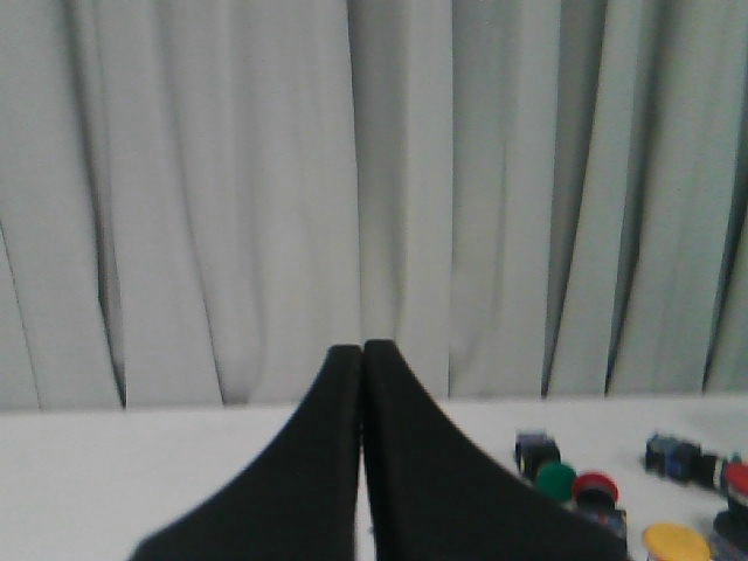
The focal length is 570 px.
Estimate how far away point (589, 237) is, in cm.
65.7
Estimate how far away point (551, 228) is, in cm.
66.9
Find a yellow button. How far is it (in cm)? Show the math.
Pixel: (671, 542)
Opposite edges: (644, 542), (706, 542)
Size in pixels = 706 − 644 = 62 px
Physical size ≈ 4.5 cm
Distance = focal length × physical size ÷ size in pixels = 570 × 4.5 ÷ 62 = 41.4 cm
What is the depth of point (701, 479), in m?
0.547
